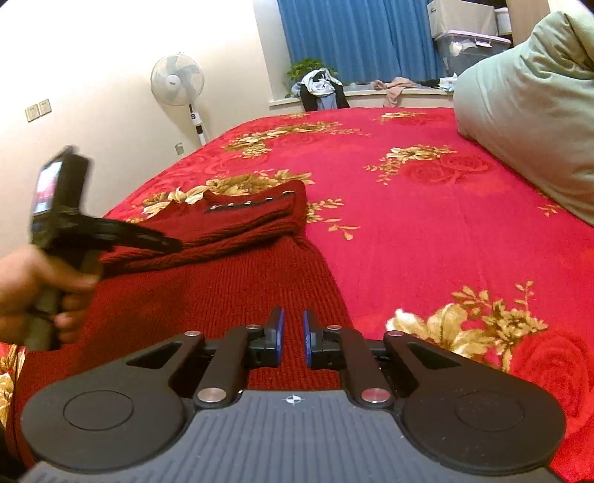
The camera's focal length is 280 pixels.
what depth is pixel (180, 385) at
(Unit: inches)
2.6 in
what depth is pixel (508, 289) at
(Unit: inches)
10.4 in
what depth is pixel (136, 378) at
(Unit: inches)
2.3 in
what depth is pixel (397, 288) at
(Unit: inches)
12.1 in
